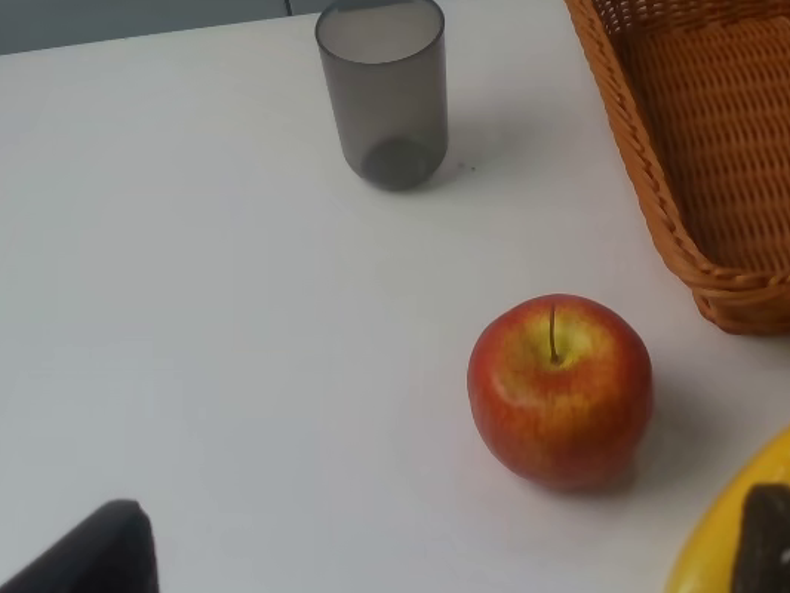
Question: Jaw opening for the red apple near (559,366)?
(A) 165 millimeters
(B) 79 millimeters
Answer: B

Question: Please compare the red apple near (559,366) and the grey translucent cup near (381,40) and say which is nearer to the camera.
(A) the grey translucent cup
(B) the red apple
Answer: B

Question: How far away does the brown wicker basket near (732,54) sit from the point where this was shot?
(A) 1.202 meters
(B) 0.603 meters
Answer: B

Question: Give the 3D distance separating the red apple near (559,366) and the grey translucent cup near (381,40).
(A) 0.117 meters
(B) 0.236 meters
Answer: B

